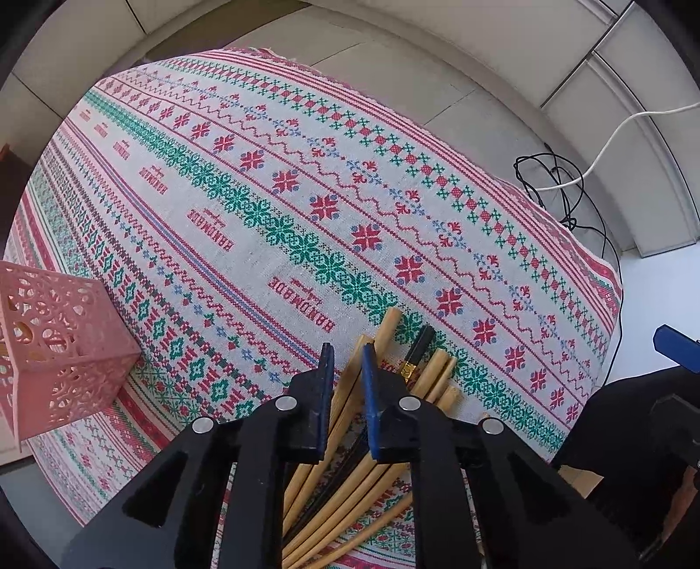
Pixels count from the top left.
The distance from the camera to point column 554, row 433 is 5 inches.
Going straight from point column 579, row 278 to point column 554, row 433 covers 5 inches.
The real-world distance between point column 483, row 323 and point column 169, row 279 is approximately 7 inches.
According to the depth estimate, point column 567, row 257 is 6 inches from the camera.
